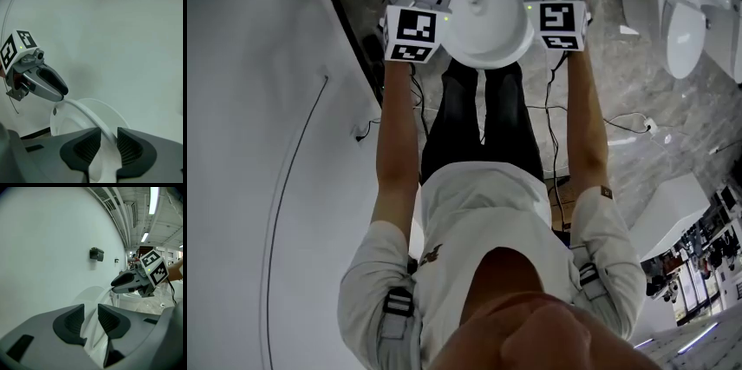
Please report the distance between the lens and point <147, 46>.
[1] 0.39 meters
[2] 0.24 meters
[2] 0.24 meters
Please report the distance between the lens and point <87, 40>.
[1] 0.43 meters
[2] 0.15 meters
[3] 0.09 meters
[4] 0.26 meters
[1] 0.43 meters
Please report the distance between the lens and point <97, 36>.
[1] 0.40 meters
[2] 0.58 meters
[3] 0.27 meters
[1] 0.40 meters
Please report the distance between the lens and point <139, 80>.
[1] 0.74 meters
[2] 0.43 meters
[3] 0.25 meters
[3] 0.25 meters
